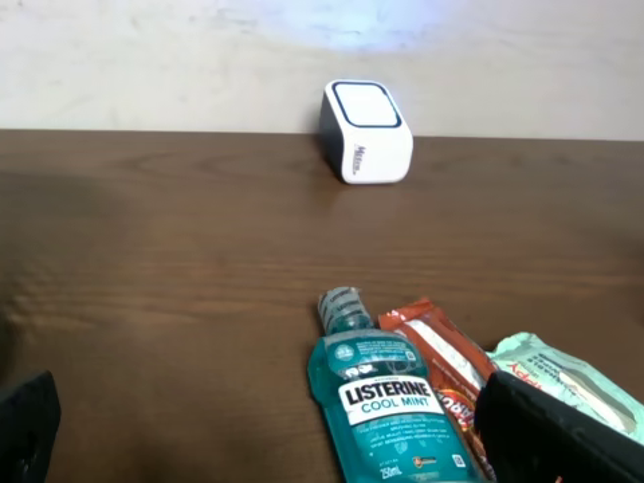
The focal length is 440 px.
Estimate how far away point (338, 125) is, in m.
0.483
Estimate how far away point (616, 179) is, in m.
0.590
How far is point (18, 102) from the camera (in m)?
0.518
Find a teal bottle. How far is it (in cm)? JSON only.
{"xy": [399, 443], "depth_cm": 21.3}
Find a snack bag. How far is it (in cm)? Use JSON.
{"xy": [550, 369], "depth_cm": 27.2}
